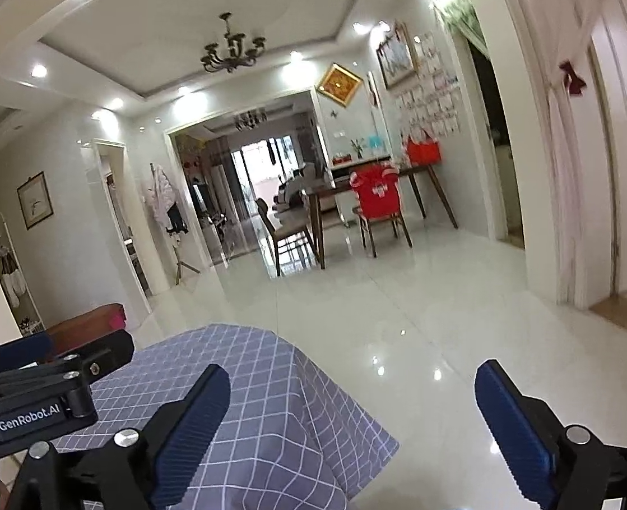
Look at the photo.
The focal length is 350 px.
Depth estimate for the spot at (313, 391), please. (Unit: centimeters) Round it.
50 cm
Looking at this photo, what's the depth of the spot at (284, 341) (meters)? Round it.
0.59 m
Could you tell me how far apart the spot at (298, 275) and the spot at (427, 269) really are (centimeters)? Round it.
127 cm
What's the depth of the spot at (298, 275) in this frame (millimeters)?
3299 mm
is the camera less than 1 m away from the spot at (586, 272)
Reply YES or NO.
NO
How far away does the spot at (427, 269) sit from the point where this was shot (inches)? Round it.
100 in
